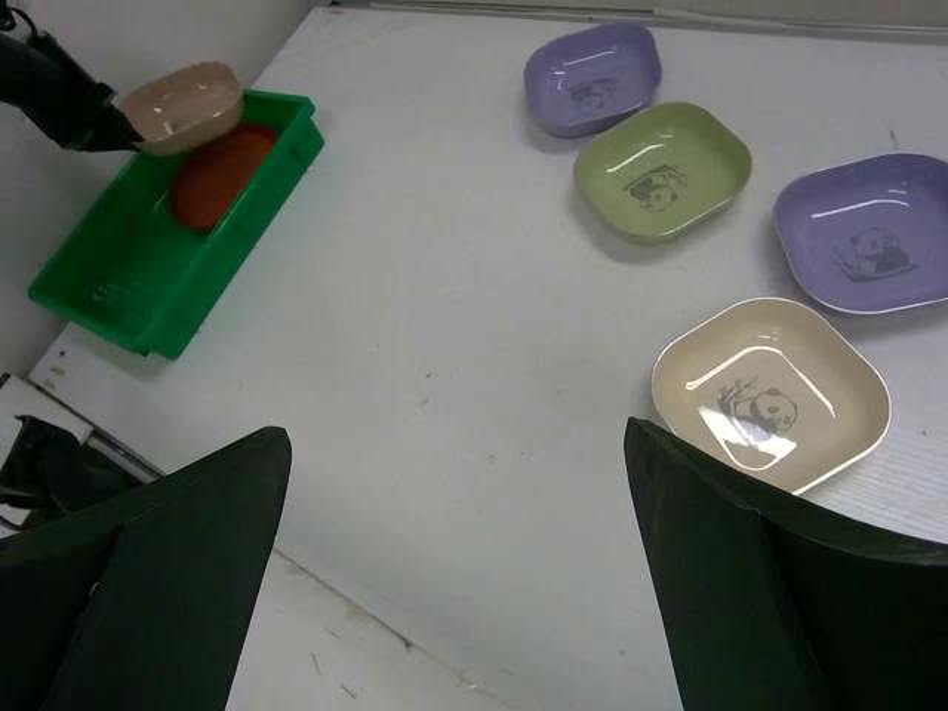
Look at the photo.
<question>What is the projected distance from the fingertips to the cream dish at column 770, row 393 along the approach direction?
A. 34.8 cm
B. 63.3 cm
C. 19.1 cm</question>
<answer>C.</answer>
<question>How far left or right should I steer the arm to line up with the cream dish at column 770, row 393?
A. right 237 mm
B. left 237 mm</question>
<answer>A.</answer>
